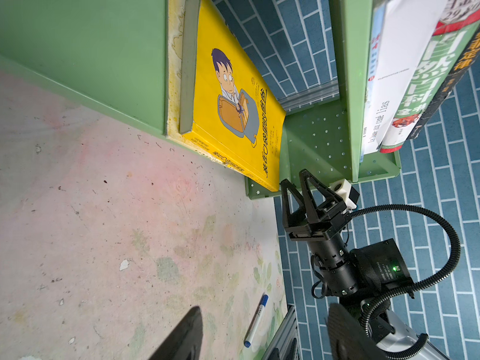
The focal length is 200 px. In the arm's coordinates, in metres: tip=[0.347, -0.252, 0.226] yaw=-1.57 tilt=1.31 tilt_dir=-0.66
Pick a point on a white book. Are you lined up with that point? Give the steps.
White book: at (411, 16)
Where the gripper would land if lowered vertically: (31, 305)
Error right in the image ≈ -0.020 m, after correcting for the viewing angle (in raw pixels, the point is right of the landing spot)
Error up in the image ≈ 0.117 m
Image right, in the arm's axes = (cos(yaw), sin(yaw)) = (cos(-1.57), sin(-1.57)) = (0.001, -1.000)
Image up, in the arm's axes = (-sin(yaw), cos(yaw)) = (1.000, 0.001)
Move = error right * image right + error up * image up = -0.020 * (0.001, -1.000) + 0.117 * (1.000, 0.001) = (0.117, 0.020) m
New position = tip + move = (0.347, -0.252) + (0.117, 0.020) = (0.464, -0.232) m
Length of the move = sqrt(0.117^2 + 0.020^2) = 0.119 m
Lined up (within 0.02 m)? 0.119 >= 0.02, so no
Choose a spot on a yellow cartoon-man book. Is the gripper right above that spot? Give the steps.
Yellow cartoon-man book: at (231, 114)
Where the gripper would land if lowered vertically: (31, 305)
Error right in the image ≈ 0.058 m
Error up in the image ≈ 0.190 m
Image right, in the arm's axes = (cos(yaw), sin(yaw)) = (cos(-1.57), sin(-1.57)) = (0.001, -1.000)
Image up, in the arm's axes = (-sin(yaw), cos(yaw)) = (1.000, 0.001)
Move = error right * image right + error up * image up = 0.058 * (0.001, -1.000) + 0.190 * (1.000, 0.001) = (0.190, -0.058) m
New position = tip + move = (0.347, -0.252) + (0.190, -0.058) = (0.537, -0.310) m
Length of the move = sqrt(0.190^2 + (-0.058)^2) = 0.199 m
Lined up (within 0.02 m)? 0.199 >= 0.02, so no
